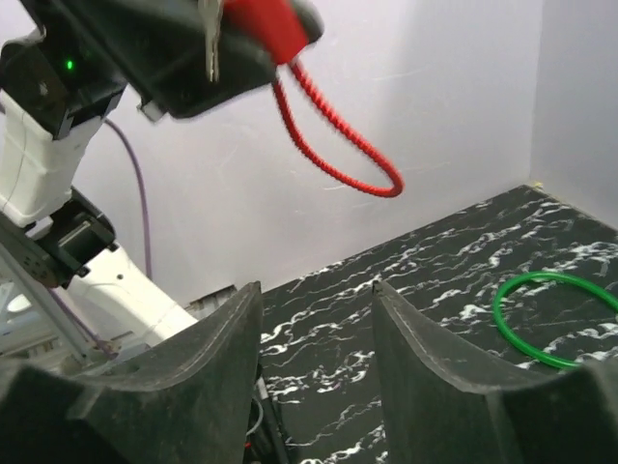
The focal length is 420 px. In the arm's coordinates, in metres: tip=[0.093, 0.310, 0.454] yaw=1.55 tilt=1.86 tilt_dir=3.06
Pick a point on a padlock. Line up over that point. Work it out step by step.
Padlock: pixel (266, 21)
Spot straight below the gripper: below the picture
Error right in the picture ≈ 0.000 m
Error up in the picture ≈ 0.048 m
Picture right, in the arm's axes = (cos(yaw), sin(yaw)) = (cos(1.55), sin(1.55)) = (0.021, 1.000)
Picture up, in the arm's axes = (-sin(yaw), cos(yaw)) = (-1.000, 0.021)
Move = error right * picture right + error up * picture up = 0.000 * (0.021, 1.000) + 0.048 * (-1.000, 0.021) = (-0.048, 0.001) m
Goal = tip + move = (0.093, 0.310) + (-0.048, 0.001) = (0.045, 0.311) m
Distance to move = sqrt((-0.048)^2 + 0.001^2) = 0.048 m
Lined up before moving (within 0.02 m)? 0.048 >= 0.02, so no
